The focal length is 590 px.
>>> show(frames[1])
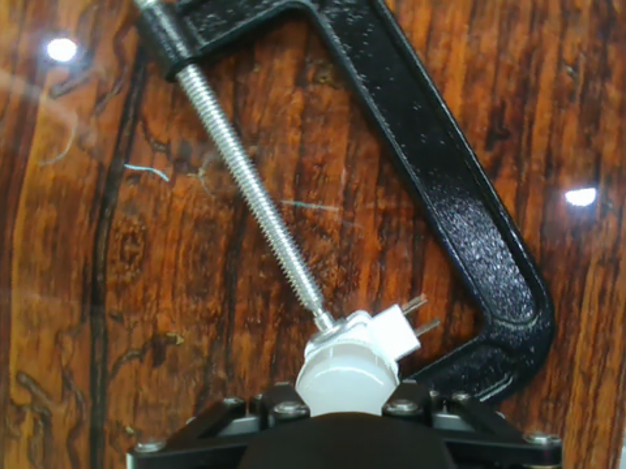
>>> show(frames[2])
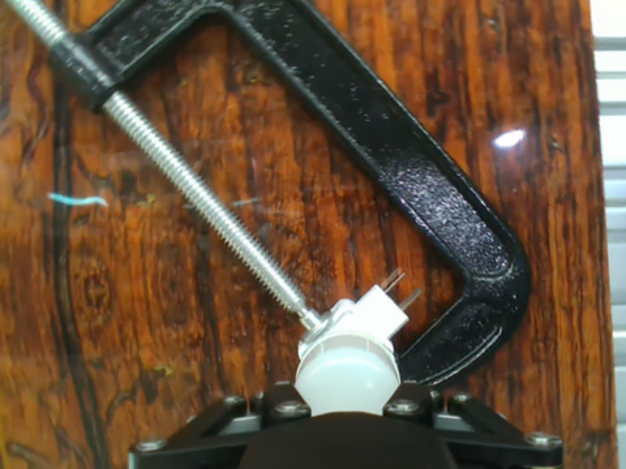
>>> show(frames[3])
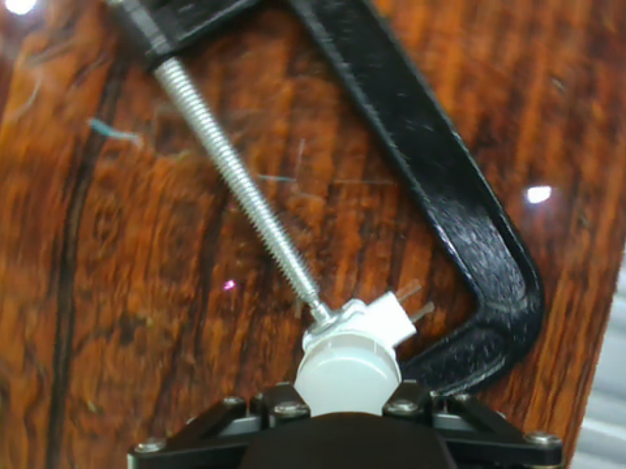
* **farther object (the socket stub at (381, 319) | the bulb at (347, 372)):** socket stub
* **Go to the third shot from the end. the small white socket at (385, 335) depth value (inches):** 13.5
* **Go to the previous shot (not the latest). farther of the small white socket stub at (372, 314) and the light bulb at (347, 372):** small white socket stub
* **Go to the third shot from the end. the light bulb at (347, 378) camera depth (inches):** 8.9
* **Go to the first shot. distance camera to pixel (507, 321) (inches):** 13.3
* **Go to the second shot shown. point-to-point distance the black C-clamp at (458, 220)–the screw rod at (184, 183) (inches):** 6.3
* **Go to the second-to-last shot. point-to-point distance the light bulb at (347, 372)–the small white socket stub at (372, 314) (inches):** 4.8
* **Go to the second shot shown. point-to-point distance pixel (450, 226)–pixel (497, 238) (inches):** 1.2
